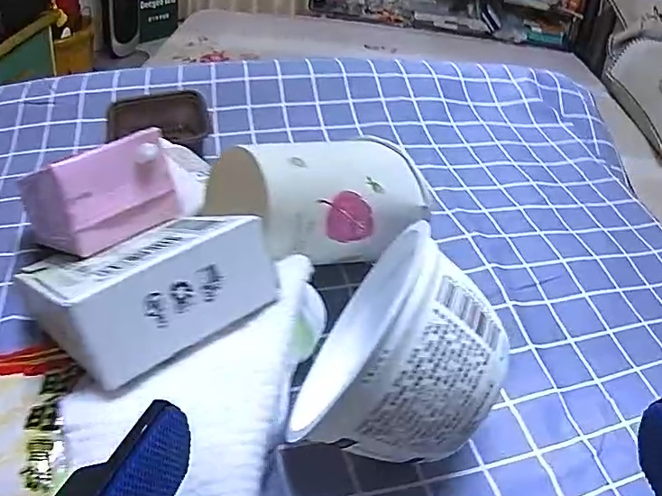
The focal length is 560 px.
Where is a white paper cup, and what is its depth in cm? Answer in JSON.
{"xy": [409, 371], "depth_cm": 16.2}
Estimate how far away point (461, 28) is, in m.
2.326
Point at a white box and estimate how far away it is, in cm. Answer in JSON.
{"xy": [149, 298], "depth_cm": 15.2}
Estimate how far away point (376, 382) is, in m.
0.159
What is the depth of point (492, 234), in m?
0.328
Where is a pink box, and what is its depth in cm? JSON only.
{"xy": [94, 200], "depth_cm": 18.3}
